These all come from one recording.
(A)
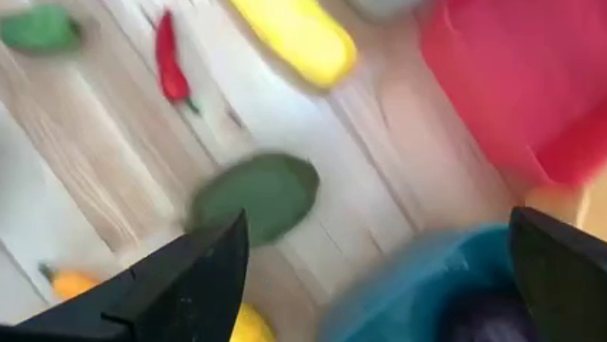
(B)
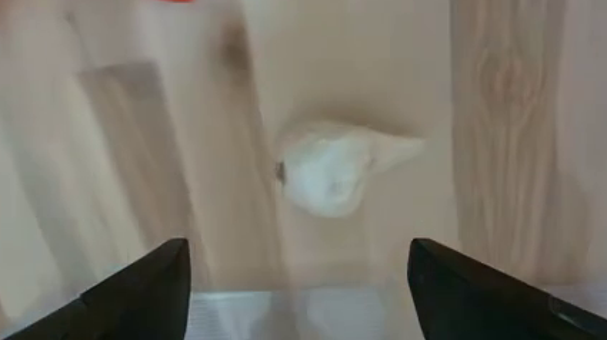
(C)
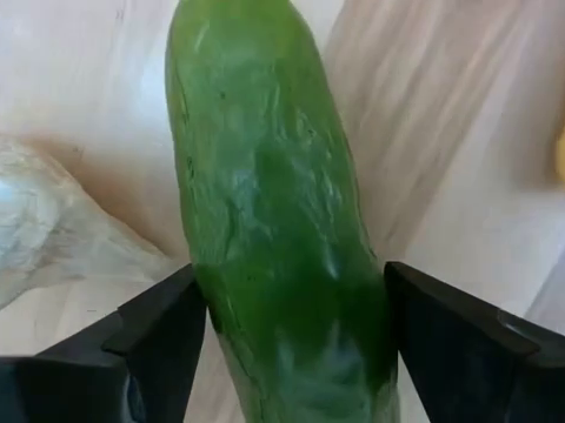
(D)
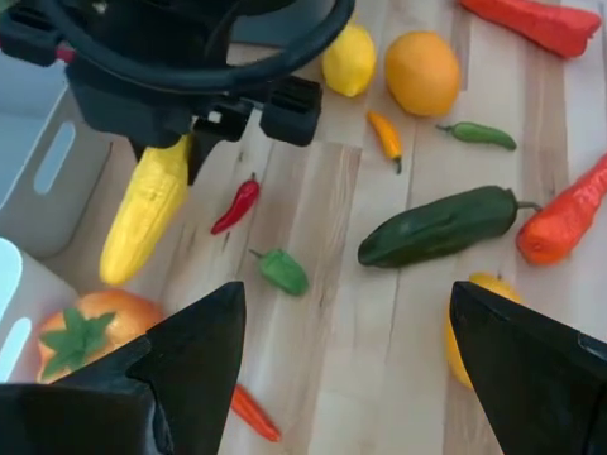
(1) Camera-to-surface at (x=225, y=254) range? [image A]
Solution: I'd say 9.2 cm.
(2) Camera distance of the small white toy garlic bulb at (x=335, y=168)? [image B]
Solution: 19.2 cm from the camera.
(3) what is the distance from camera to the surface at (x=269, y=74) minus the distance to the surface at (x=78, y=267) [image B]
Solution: Around -3.5 cm, I think.
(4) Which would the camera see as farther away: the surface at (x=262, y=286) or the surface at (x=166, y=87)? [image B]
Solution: I think the surface at (x=262, y=286).
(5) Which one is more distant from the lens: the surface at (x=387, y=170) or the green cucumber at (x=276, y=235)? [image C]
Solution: The more distant is the surface at (x=387, y=170).
